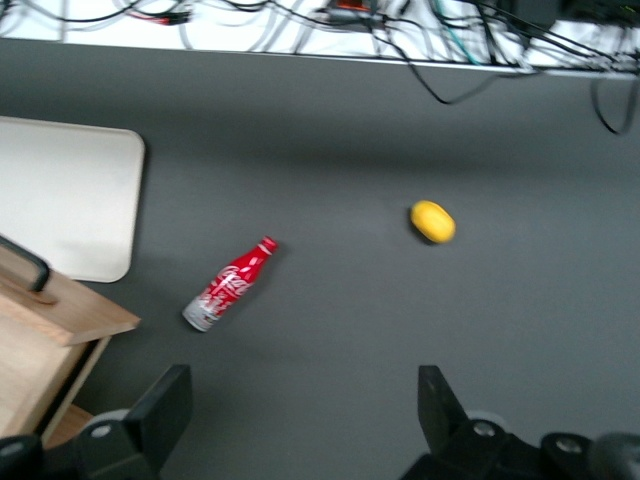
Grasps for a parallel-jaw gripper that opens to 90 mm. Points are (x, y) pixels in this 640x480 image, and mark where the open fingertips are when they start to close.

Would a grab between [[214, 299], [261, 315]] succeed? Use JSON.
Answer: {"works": false, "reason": "finger_hits_object"}

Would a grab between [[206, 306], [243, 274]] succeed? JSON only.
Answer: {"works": false, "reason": "too_narrow"}

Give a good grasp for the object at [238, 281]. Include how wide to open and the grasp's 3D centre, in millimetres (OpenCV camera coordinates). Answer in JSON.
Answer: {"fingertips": [[220, 267], [249, 295]], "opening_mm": 70, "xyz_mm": [-152, 70, 654]}

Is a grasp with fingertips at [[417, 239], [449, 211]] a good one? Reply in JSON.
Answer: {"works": true}

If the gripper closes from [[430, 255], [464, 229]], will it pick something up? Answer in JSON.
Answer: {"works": false, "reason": "slips"}

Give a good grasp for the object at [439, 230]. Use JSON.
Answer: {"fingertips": [[411, 238], [448, 205]]}

